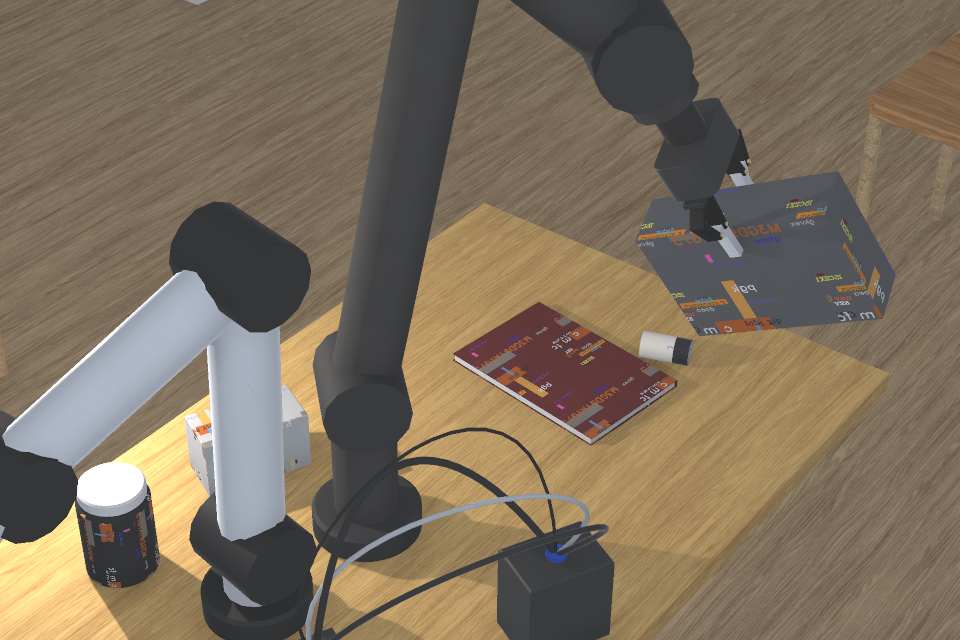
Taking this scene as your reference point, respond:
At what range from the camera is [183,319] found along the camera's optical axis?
1547mm

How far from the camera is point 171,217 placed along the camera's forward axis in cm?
393.0

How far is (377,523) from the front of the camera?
186.9 centimetres

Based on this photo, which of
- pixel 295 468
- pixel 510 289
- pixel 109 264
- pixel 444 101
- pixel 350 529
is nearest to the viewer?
pixel 444 101

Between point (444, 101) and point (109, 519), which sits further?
point (109, 519)

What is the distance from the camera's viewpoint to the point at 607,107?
434.8cm

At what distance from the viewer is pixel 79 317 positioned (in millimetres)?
3621

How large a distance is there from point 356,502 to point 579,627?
0.30m

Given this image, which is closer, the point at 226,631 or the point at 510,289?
the point at 226,631

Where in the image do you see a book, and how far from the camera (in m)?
(565, 372), 2.122 m

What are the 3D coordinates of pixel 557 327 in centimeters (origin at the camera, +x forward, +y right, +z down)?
(219.6, 9.8, 0.9)

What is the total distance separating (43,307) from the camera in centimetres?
364.9

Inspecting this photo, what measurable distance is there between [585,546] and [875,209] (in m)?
2.42

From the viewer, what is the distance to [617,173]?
13.438 ft

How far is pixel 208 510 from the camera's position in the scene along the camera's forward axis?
68.81 inches

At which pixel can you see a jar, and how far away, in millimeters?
(117,525), 1778 millimeters

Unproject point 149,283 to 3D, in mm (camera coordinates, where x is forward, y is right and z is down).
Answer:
(3722, -706, -78)

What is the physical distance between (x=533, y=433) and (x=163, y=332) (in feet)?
2.02

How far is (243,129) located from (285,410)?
2383mm
